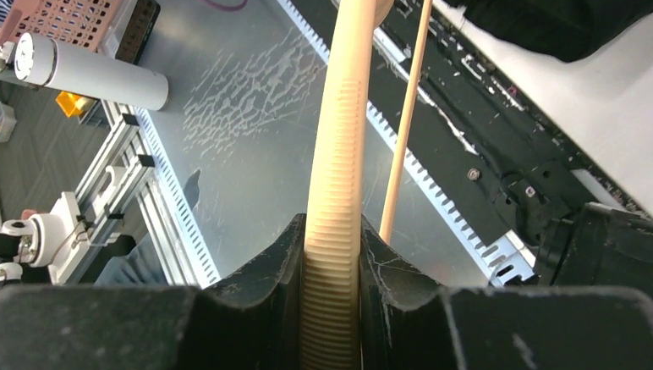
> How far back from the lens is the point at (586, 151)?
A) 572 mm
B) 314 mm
B
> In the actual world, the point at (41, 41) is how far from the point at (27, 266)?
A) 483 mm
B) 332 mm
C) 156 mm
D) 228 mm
A
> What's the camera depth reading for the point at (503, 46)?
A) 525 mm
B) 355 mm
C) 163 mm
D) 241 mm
B
